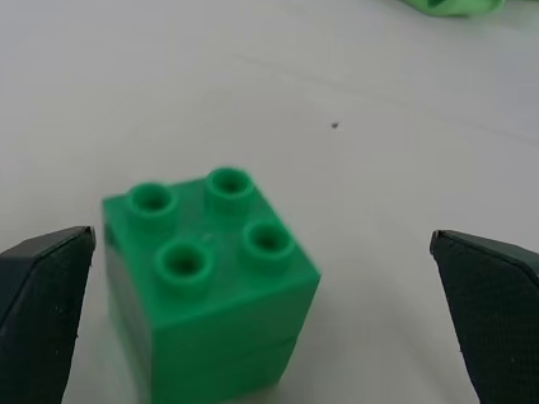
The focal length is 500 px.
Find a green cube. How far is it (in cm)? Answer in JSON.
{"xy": [209, 291], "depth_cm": 8.6}
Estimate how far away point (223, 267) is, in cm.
9.0
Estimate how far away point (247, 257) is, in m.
0.088
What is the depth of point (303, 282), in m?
0.088
